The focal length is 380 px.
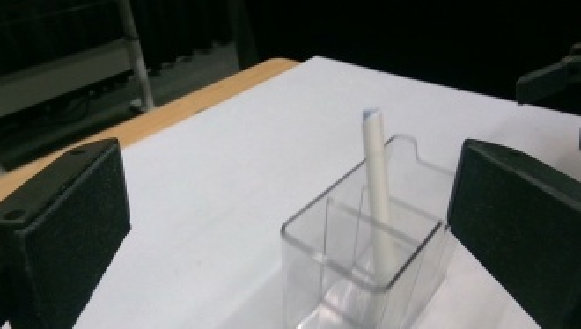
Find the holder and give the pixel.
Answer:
(363,268)

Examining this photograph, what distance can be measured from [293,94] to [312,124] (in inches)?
3.92

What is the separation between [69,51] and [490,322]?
1998mm

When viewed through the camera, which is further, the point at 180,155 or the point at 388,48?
the point at 388,48

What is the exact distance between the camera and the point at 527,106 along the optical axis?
0.53 metres

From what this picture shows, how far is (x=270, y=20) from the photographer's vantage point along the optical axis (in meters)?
1.37

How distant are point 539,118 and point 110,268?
0.53 m

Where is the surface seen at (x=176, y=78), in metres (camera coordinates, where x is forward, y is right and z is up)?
(2.394, -0.726, 0.549)

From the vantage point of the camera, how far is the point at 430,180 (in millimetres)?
271

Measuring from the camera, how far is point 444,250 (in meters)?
0.24

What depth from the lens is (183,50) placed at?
259.0 centimetres

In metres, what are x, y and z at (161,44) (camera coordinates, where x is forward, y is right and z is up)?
(2.432, -0.842, 0.776)

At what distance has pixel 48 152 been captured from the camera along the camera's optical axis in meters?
1.73

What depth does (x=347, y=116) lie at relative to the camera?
0.52m

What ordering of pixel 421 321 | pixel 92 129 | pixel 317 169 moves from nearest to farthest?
pixel 421 321, pixel 317 169, pixel 92 129

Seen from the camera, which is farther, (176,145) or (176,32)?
(176,32)

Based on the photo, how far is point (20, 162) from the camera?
65.07 inches

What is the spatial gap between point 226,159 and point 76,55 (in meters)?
1.56
